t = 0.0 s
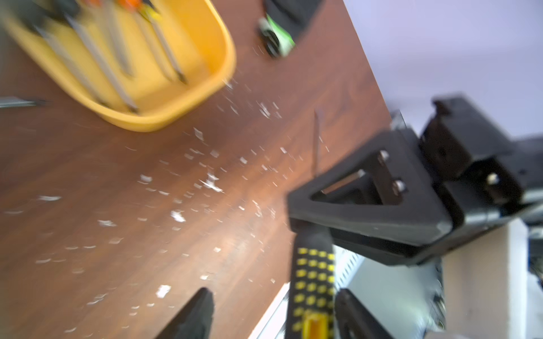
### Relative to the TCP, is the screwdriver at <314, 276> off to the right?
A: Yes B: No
A

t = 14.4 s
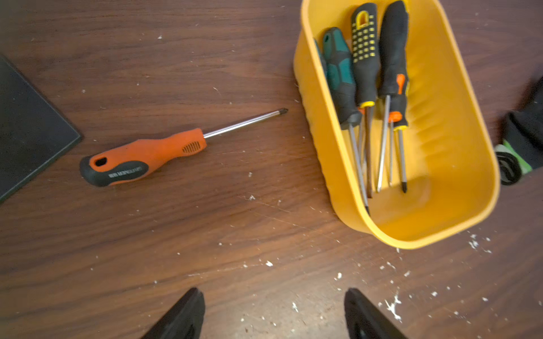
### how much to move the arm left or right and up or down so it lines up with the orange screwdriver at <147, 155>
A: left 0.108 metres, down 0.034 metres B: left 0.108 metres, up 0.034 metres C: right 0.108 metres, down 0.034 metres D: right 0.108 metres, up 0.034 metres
B

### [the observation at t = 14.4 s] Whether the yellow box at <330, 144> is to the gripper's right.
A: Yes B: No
A

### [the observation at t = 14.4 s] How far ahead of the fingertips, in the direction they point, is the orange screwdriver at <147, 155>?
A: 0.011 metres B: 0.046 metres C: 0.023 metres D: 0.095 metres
D

